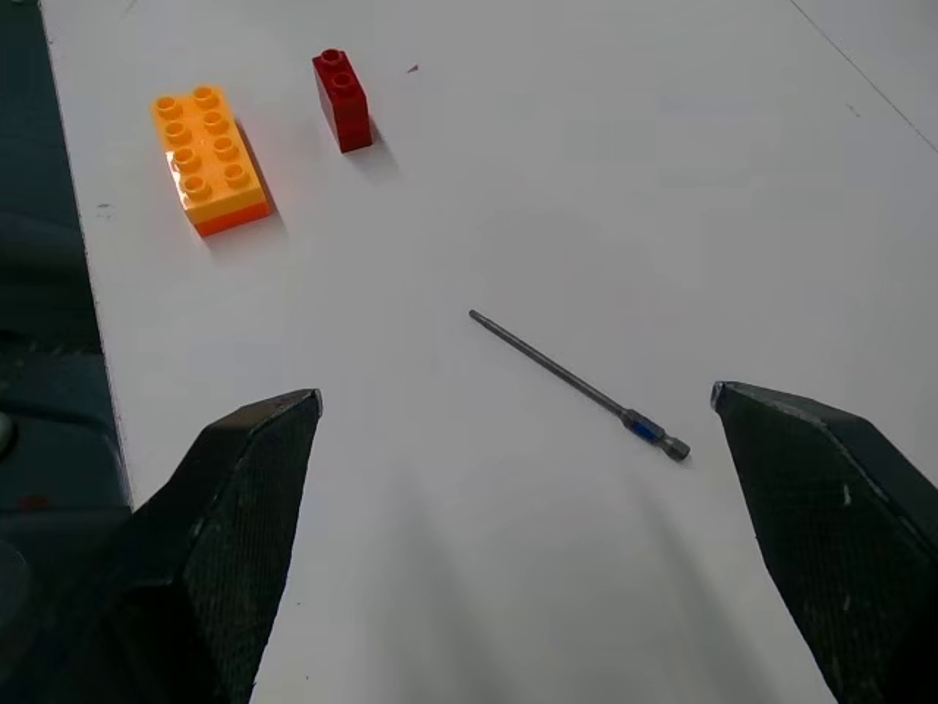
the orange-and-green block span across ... 3.2 centimetres
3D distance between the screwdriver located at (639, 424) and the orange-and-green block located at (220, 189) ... 18.7 centimetres
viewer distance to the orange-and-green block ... 23.1 centimetres
